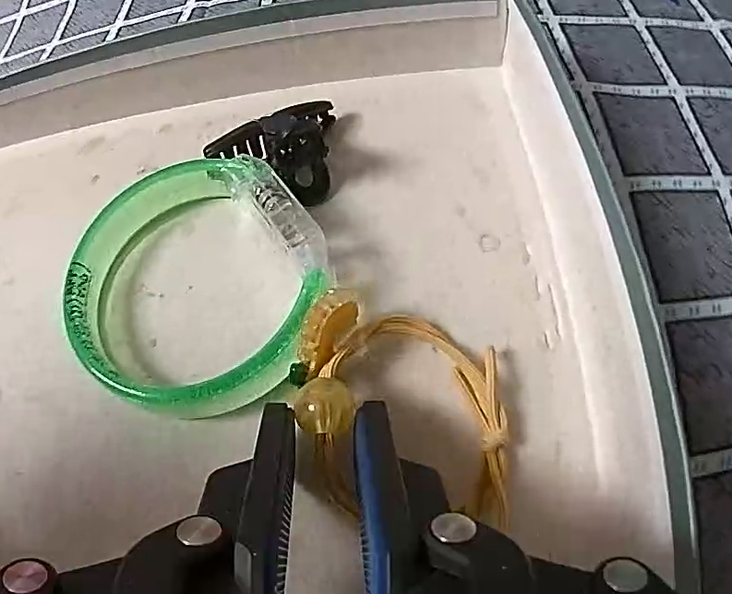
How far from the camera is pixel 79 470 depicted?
13.3 centimetres

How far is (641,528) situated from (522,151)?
0.375ft

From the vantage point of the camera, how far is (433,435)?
132 mm

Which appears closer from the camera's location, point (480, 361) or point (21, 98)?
point (480, 361)

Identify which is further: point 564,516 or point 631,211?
point 631,211

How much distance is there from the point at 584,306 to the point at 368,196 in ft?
0.23

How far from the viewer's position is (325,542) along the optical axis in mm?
122

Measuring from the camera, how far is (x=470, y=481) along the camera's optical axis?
12.6 centimetres

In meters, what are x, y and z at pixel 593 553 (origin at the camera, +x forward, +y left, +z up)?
(0.116, -0.054, -0.060)

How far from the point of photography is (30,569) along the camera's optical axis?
0.194 feet

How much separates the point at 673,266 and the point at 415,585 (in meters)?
0.12

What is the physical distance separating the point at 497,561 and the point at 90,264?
0.14m

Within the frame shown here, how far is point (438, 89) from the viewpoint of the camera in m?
0.18

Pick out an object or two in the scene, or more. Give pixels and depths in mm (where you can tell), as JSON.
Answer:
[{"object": "amber bead", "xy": [321, 407], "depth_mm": 121}, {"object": "green translucent bangle", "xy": [186, 285]}, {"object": "yellow cord bracelet", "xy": [463, 415]}, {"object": "shallow cream tray", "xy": [566, 295], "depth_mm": 144}]

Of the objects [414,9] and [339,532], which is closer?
[339,532]

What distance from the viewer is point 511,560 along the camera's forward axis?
0.226 feet

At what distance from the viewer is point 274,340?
0.443 feet

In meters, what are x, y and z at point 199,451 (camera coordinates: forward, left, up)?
(0.134, 0.041, -0.039)
